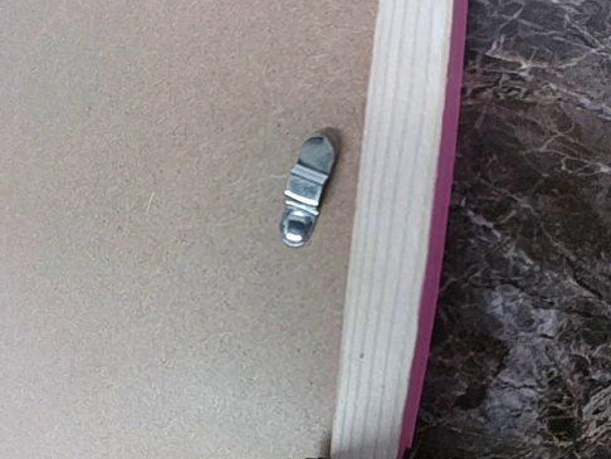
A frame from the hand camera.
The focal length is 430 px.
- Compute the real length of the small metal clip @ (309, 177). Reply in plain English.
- It's 0.027 metres long.
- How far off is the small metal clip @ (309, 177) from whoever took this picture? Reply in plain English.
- Somewhere near 0.093 metres.
